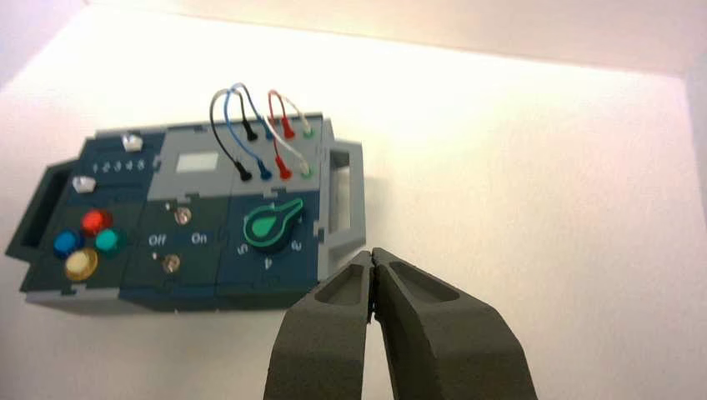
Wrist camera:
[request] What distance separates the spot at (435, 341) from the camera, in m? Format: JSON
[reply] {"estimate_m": 0.072}
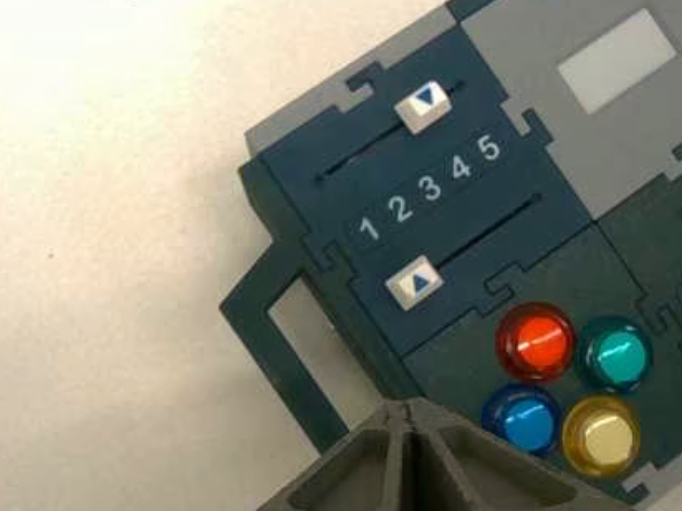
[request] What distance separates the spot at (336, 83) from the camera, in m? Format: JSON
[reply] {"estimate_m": 0.294}
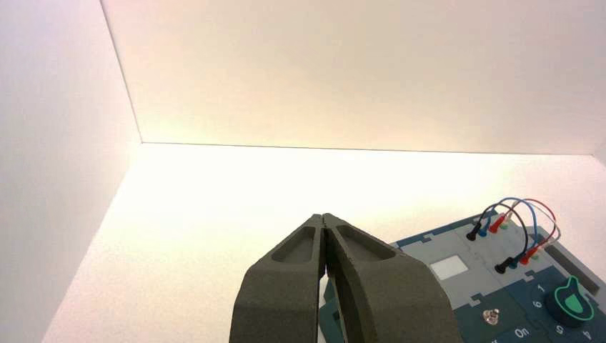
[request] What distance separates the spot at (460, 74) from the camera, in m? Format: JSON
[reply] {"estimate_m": 0.622}
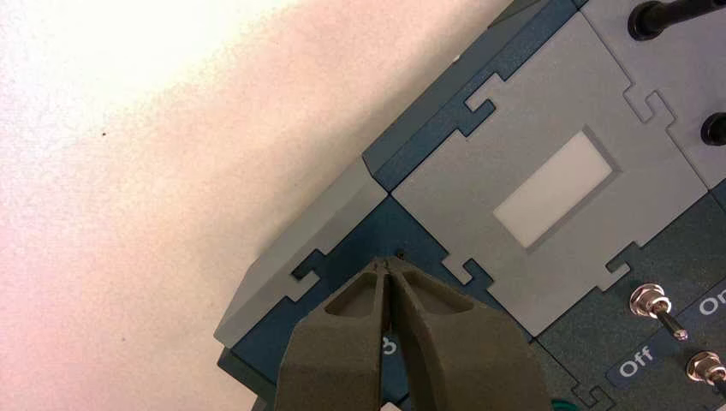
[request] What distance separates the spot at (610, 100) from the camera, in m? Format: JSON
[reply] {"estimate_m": 0.147}
